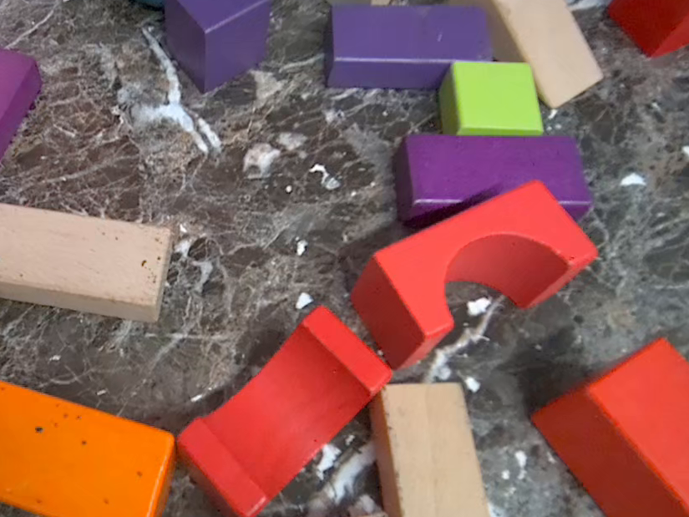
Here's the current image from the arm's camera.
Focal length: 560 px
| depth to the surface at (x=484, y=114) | 23.8 cm |
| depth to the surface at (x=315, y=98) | 24.7 cm |
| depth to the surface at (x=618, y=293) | 23.1 cm |
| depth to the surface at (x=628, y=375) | 18.1 cm |
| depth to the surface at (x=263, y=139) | 23.3 cm |
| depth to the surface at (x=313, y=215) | 22.0 cm |
